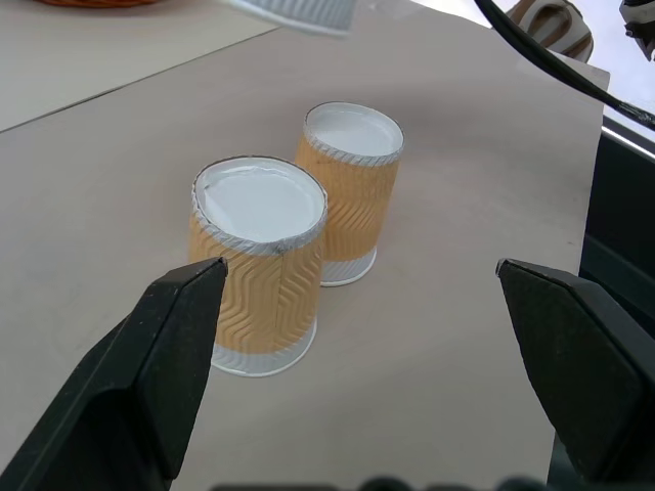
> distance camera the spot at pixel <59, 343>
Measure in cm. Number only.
18.2
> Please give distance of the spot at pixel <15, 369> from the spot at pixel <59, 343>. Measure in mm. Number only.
18
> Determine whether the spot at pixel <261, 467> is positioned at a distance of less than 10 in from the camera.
Yes.
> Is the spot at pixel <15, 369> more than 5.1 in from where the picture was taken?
Yes.
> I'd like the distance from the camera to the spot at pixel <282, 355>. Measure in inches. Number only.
7.6
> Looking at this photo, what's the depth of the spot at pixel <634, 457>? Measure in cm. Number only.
6.1
